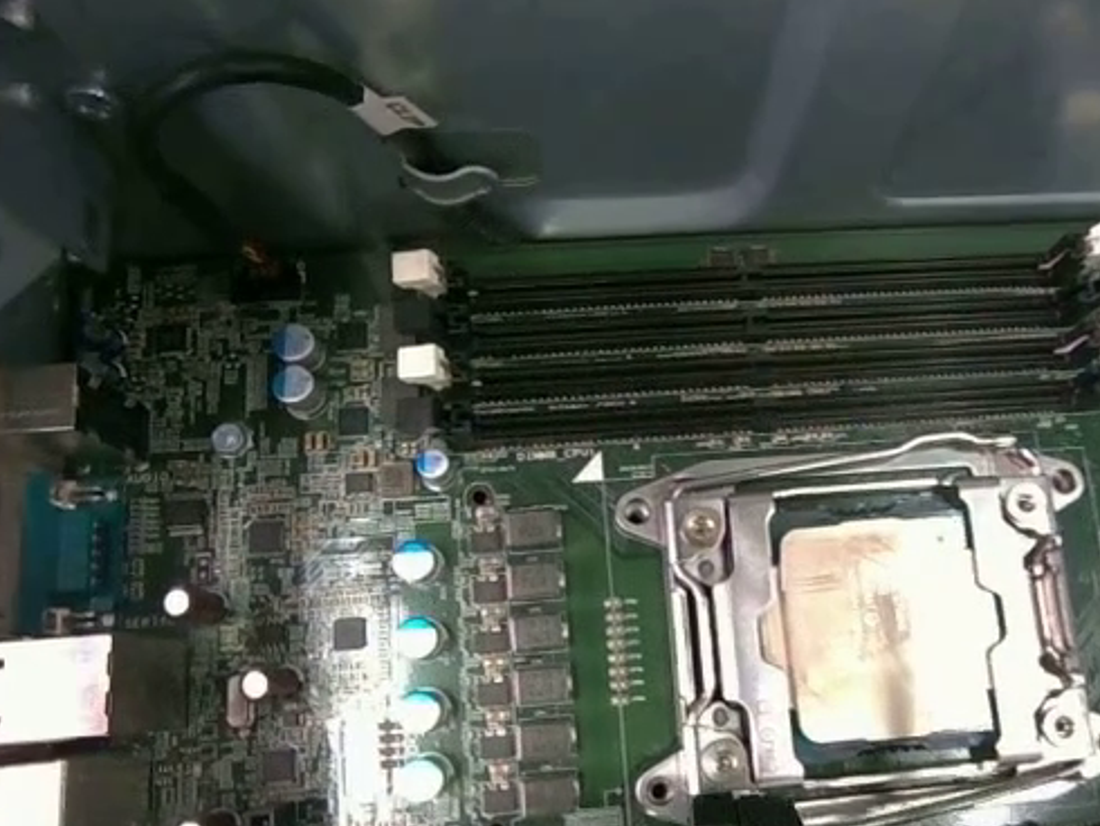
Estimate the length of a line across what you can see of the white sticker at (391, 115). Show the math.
Real size ≈ 1.3 cm
Edge pixels: (356, 107), (434, 126)
Apparent size = √((434 − 356)² + (126 − 107)²) = 80 px
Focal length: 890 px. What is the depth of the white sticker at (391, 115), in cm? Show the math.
Depth = focal length × real size ÷ apparent size = 890 × 1.3 ÷ 80 = 14.5 cm
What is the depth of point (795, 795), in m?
0.176
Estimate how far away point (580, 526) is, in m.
0.185
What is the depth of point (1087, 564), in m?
0.193
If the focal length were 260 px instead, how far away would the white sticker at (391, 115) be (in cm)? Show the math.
Depth = focal length × real size ÷ apparent size = 260 × 1.3 ÷ 80 = 4.2 cm
